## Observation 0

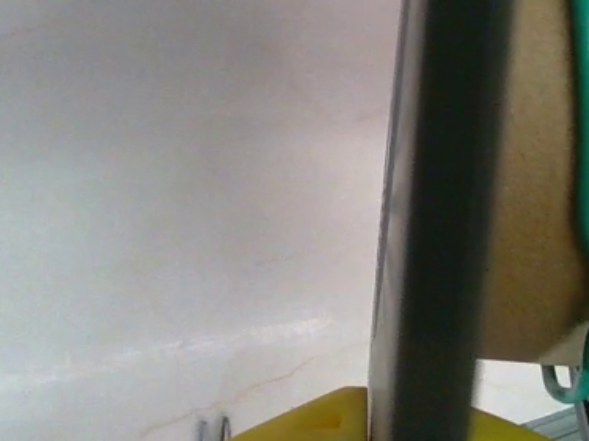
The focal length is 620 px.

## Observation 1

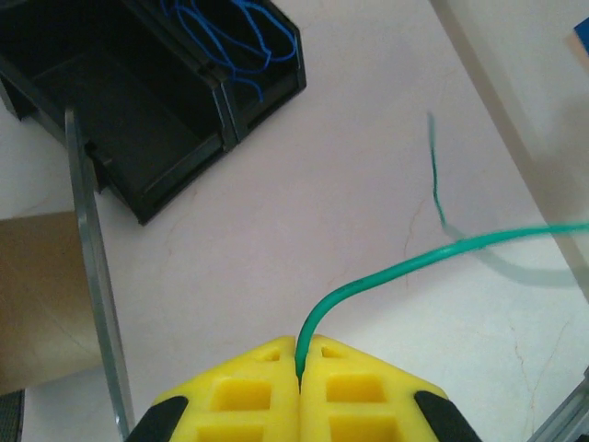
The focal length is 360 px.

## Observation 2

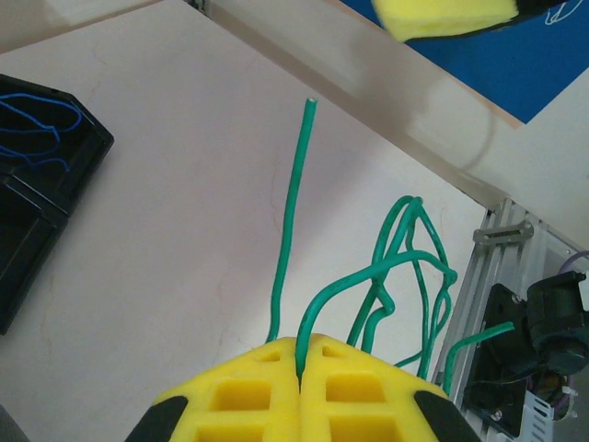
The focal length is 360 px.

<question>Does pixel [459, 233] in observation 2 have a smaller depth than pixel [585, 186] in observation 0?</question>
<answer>No</answer>
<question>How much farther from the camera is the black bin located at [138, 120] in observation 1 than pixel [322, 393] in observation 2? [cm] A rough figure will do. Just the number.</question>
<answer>28</answer>
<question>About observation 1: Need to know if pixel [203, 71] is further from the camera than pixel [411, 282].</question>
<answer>No</answer>
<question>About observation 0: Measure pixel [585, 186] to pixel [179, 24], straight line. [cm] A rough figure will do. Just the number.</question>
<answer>24</answer>
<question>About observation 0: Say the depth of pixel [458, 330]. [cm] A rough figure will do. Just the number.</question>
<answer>4</answer>
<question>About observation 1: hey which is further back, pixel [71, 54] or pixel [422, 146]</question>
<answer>pixel [422, 146]</answer>
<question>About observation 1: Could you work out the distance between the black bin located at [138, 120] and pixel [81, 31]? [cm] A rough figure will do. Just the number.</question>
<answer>9</answer>
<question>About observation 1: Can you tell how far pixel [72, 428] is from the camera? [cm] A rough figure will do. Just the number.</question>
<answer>26</answer>
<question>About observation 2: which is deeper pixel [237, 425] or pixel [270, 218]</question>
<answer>pixel [270, 218]</answer>
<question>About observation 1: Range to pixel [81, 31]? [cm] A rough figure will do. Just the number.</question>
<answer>33</answer>
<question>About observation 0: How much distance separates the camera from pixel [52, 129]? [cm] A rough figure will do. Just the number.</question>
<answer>27</answer>
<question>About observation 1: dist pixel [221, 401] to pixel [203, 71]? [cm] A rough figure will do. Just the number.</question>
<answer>30</answer>
